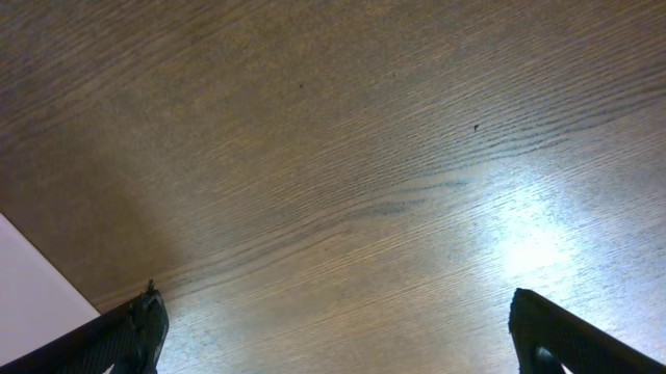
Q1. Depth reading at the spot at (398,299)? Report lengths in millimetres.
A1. 296 millimeters

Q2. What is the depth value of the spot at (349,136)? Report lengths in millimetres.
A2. 244 millimeters

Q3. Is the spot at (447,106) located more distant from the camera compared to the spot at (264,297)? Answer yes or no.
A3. no

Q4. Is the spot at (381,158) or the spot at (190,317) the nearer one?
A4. the spot at (381,158)

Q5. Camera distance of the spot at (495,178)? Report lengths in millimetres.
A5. 255 millimeters

